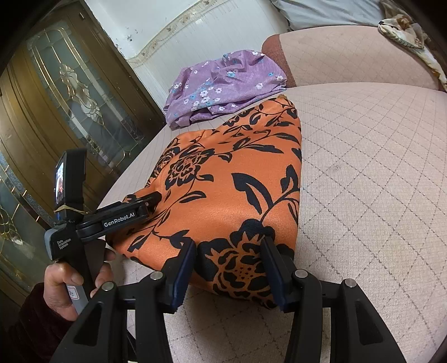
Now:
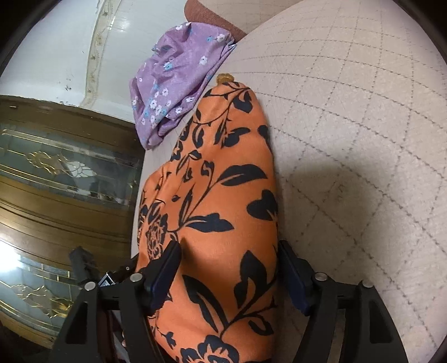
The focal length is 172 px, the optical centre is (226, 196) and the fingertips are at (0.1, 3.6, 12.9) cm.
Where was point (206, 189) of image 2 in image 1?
[265, 136]
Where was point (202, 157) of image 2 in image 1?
[253, 129]
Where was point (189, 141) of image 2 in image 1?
[246, 118]
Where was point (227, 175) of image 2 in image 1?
[280, 134]
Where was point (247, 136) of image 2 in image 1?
[293, 126]
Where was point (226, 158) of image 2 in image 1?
[278, 129]
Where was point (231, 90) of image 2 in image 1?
[287, 104]
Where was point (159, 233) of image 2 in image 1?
[199, 158]
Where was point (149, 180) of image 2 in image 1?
[186, 135]
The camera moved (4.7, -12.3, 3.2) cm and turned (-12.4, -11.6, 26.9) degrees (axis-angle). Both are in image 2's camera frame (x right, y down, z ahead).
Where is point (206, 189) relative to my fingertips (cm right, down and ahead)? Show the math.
In image 1: (265, 136)
Lens distortion: small
Without the rotation = (265, 136) rotated by (12.4, 11.6, -26.9) degrees = (262, 64)
Shift in y = 64 − 189 = -125 px
Pixels from centre = 64 − 196 = -132 px
Depth = (focal length × move down − pixels from centre × move ahead) / shift = (172 × (-12.3) − (-132) × 3.2) / (-125) = (-2115.6 − (-422.4)) / (-125) = -1693.2 / (-125) = 13.5 cm
Right of the camera = (x − centre x) × depth / focal length = (206 − 226) × 13.5 / 172 = -1.6 cm
Down from the camera = (y − centre y) × depth / focal length = (189 − 196) × 13.5 / 172 = -0.5 cm
From the fingertips = (right, down, depth) − fingertips = (-1.6, -0.5, 13.5) − (0.1, 3.6, 12.9) = (-1.7, -4.1, 0.6) cm
Would closing now pinch that exact spot? no
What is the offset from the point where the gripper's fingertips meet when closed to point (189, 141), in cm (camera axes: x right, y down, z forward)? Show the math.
In image 1: (246, 118)
Lens distortion: too large to triangulate
Estimated depth ≈ 18.0 cm
Right of the camera ≈ -4.1 cm
Down from the camera ≈ -6.1 cm
From the fingertips = (right, down, depth) − fingertips = (-4.1, -6.1, 18.0) − (0.1, 3.6, 12.9) = (-4.2, -9.7, 5.1) cm
Would closing now pinch that exact spot? no
